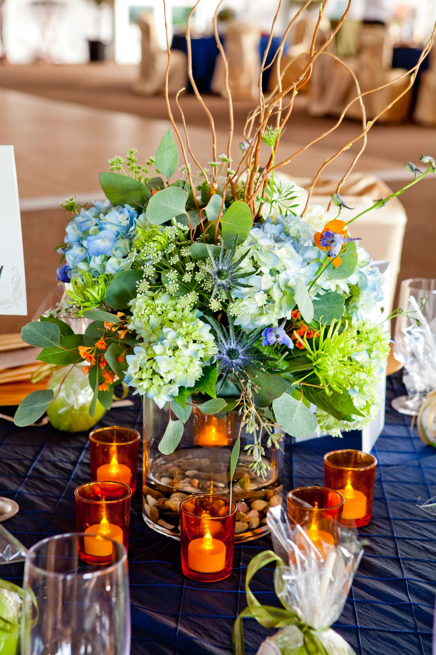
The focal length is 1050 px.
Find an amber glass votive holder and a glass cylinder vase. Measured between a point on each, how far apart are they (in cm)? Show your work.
Amber glass votive holder: pixel (207, 536), depth ≈ 94.5 cm
Glass cylinder vase: pixel (205, 471), depth ≈ 101.5 cm
Difference across the image ≈ 5.0 cm
Depth difference = 101.5 - 94.5 = 7.0 cm
Total distance = √(difference across the image² + depth difference²) = √(5.0² + 7.0²) = 8.6 cm
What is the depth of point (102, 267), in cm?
96.5
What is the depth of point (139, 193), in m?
0.996
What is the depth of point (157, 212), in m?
0.939
